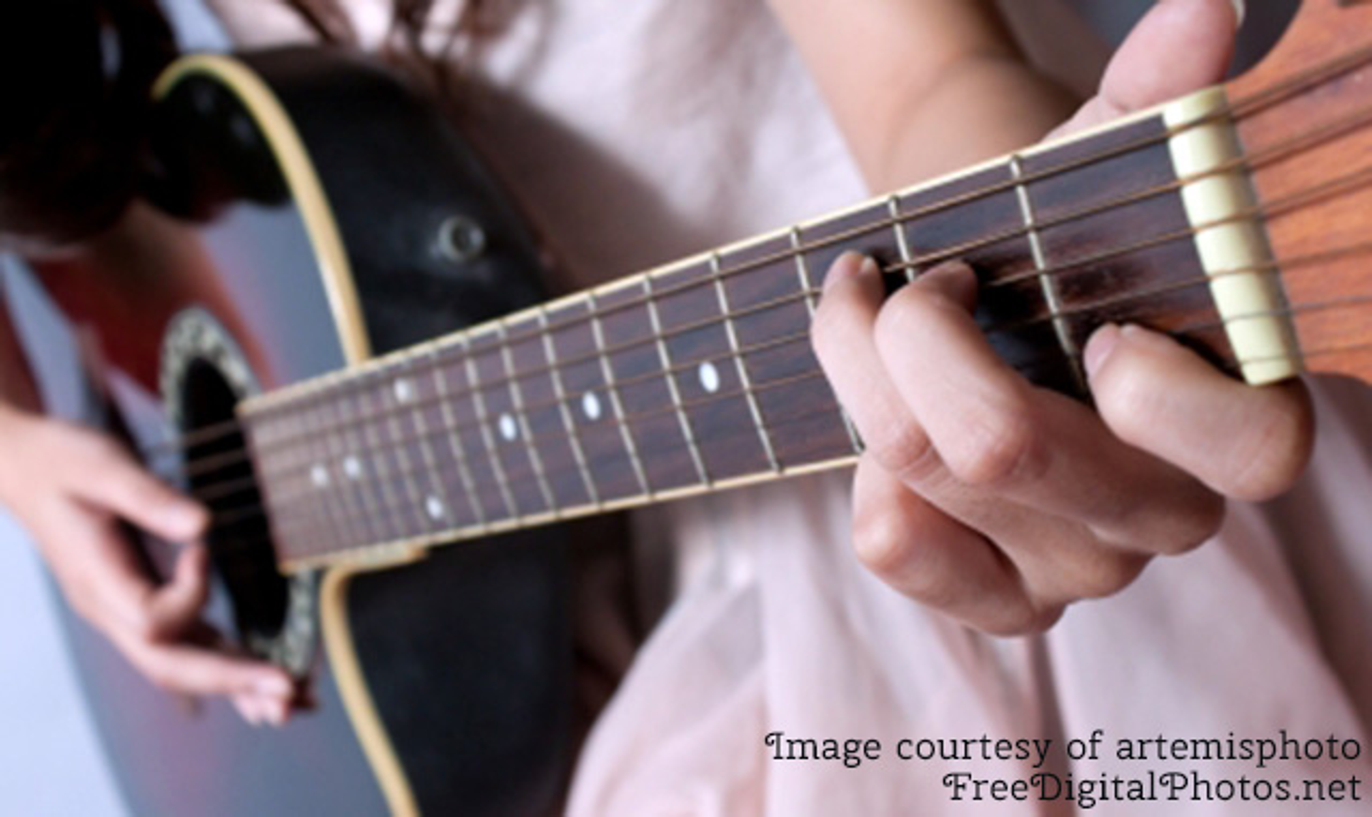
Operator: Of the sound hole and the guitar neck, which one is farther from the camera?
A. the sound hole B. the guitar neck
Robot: A
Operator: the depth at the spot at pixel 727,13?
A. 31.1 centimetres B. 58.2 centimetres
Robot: B
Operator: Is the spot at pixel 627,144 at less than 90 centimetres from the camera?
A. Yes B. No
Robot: A
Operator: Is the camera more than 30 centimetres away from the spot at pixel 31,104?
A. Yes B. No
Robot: A
